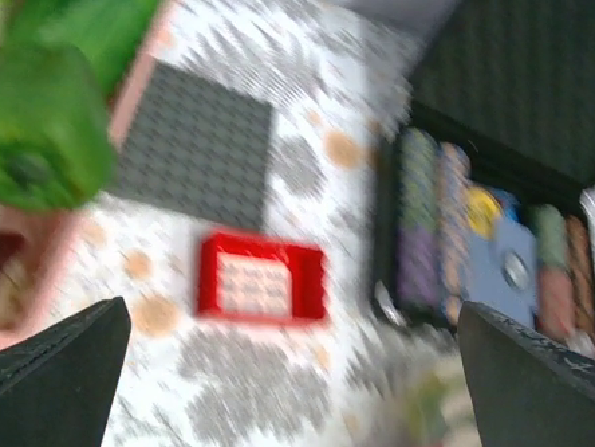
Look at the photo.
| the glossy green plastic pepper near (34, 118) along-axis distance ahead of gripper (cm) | 13.9 |
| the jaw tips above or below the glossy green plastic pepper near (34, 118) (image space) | below |
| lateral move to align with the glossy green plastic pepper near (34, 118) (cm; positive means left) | 12.4 |
